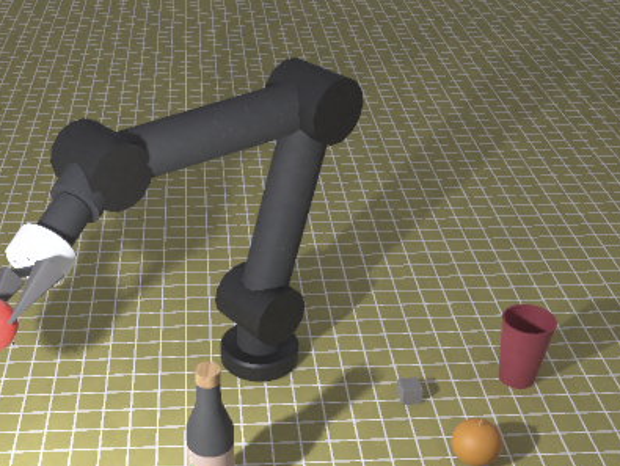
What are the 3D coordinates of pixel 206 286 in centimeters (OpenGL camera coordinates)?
(-18.5, -9.5, -162.0)

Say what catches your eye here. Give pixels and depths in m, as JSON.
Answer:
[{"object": "cup", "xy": [525, 347], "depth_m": 1.361}]

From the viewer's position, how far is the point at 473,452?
4.037 feet

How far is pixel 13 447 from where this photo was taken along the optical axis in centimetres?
124.9

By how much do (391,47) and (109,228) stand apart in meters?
1.207

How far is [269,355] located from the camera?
1401 millimetres

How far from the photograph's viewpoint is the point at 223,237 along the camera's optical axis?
1766 millimetres

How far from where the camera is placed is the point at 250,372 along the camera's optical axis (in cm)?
138.6

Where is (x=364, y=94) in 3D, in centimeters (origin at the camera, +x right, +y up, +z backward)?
(13.6, 34.8, -238.6)

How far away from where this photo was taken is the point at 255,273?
1.345m

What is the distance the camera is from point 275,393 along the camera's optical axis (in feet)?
4.522

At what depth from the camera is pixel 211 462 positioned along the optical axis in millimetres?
1100

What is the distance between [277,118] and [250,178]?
745mm
